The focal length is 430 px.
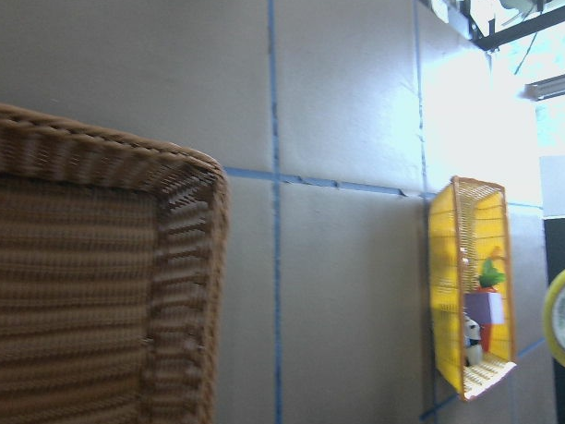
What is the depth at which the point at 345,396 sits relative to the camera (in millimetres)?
601

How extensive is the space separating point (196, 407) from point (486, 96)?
1.049 m

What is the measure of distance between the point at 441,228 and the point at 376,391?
311 millimetres

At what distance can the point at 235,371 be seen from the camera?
0.472 metres

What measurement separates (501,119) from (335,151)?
2.471 ft

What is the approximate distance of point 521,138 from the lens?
126.6cm

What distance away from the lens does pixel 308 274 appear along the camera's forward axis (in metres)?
0.570

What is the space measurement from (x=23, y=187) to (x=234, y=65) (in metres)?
0.275

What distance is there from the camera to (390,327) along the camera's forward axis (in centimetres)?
69.4

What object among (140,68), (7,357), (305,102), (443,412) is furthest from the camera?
(443,412)

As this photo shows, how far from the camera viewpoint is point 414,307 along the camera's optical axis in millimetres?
755

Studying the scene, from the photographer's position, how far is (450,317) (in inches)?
29.59

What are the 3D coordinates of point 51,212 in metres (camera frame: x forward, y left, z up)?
(0.354, 0.190, -0.001)

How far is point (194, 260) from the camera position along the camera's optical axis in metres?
0.396

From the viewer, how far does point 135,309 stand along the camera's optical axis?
39.5 cm

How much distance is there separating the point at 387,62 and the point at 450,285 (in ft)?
1.352

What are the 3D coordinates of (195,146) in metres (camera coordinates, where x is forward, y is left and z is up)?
(0.464, 0.094, 0.071)

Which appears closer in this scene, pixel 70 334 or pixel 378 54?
pixel 70 334

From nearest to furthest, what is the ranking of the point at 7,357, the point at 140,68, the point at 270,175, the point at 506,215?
1. the point at 7,357
2. the point at 140,68
3. the point at 270,175
4. the point at 506,215

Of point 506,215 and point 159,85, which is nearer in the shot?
point 159,85

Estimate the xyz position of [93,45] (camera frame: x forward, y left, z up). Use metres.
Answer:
(0.396, 0.174, 0.153)

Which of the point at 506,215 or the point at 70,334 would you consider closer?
the point at 70,334

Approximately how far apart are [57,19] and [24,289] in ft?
0.763
